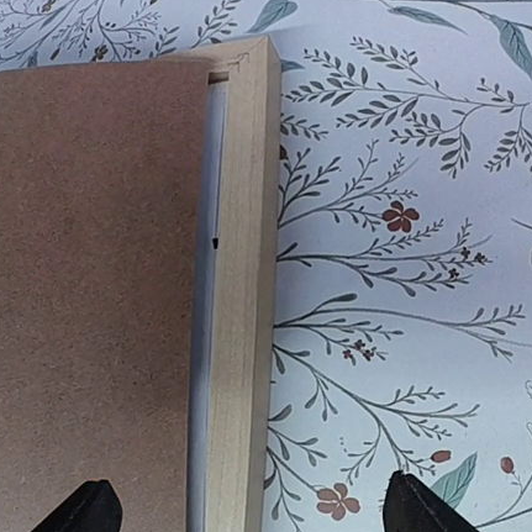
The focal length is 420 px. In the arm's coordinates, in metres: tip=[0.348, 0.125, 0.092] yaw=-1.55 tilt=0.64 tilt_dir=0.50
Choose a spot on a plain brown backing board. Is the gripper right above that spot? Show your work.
Plain brown backing board: at (22, 203)
Going straight down, the gripper lands at: (312, 430)
Error right in the picture: about -0.101 m
Error up in the picture: about 0.096 m
Picture right, in the arm's axes = (cos(yaw), sin(yaw)) = (cos(-1.55), sin(-1.55)) = (0.021, -1.000)
Picture up, in the arm's axes = (-sin(yaw), cos(yaw)) = (1.000, 0.021)
Move = error right * picture right + error up * picture up = -0.101 * (0.021, -1.000) + 0.096 * (1.000, 0.021) = (0.094, 0.103) m
New position = tip + move = (0.348, 0.125) + (0.094, 0.103) = (0.442, 0.228) m
Length of the move = sqrt(0.094^2 + 0.103^2) = 0.139 m
Lined up (within 0.02 m)? 0.139 >= 0.02, so no
